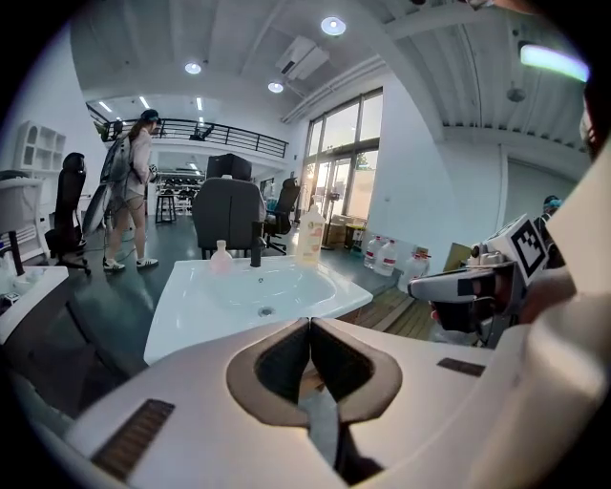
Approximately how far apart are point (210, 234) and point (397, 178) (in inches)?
120.79

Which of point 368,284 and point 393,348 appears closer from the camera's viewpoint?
point 393,348

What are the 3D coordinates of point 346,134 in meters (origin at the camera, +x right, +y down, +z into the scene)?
(1.171, -3.241, 3.571)

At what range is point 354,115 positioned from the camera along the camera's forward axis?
128.85 inches

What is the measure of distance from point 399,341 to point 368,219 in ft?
10.500

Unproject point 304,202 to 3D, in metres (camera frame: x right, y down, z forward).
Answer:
(-0.072, -1.475, 5.018)

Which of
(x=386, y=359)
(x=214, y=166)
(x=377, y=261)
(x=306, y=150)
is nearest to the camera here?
(x=386, y=359)

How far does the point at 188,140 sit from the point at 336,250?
594.7 centimetres

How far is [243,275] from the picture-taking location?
0.499 metres

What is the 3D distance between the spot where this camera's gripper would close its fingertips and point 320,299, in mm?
356

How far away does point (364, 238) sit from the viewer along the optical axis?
294.9cm

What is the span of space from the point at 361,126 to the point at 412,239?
129.21 inches

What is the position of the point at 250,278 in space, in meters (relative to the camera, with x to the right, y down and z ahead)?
(-0.202, 0.124, 0.501)

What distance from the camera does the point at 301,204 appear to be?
5.137 m

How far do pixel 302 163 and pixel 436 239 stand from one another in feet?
16.074

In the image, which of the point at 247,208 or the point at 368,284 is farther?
the point at 368,284

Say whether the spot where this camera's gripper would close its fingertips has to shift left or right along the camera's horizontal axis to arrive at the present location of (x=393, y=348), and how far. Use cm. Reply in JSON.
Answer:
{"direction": "right", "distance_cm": 3.6}

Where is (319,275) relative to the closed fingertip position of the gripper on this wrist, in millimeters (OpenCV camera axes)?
(46, 73, 470)

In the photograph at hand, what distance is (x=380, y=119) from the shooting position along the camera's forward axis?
2.691 m

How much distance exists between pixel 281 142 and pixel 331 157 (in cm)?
268.2

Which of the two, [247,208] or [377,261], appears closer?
[247,208]

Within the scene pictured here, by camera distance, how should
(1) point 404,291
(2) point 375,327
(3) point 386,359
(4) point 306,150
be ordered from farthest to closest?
(4) point 306,150, (1) point 404,291, (2) point 375,327, (3) point 386,359

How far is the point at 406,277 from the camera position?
1716mm

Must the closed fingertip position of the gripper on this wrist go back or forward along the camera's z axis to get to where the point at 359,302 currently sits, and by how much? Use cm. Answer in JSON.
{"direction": "forward", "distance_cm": 32.5}

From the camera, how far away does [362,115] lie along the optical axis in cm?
307.1

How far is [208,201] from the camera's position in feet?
2.242

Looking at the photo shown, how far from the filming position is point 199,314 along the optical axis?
10.50 inches
